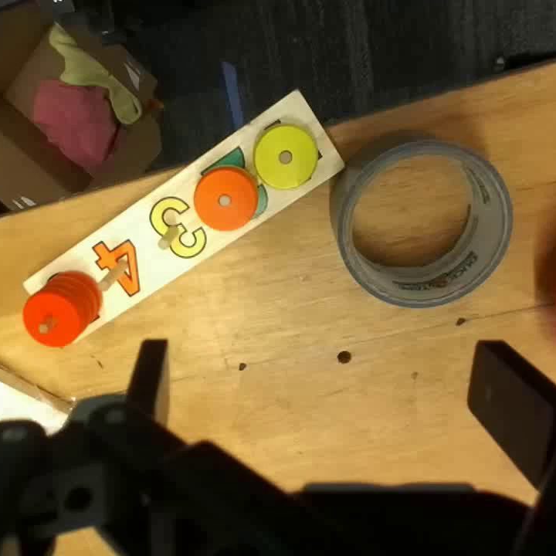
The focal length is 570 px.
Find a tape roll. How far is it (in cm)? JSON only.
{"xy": [431, 284], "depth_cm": 32.6}
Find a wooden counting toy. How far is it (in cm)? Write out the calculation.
Position in the image: (276, 159)
Endpoints: (25, 325), (322, 128)
Apparent span = sqrt((322 - 25)^2 + (325 - 128)^2) = 356 px
Real span ≈ 20.8 cm
Distance from the camera = focal length * real span / apparent span = 570 * 20.8 / 356 = 33.3 cm
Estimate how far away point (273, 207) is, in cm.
34.1
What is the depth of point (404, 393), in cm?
38.9
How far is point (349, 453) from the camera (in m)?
0.410
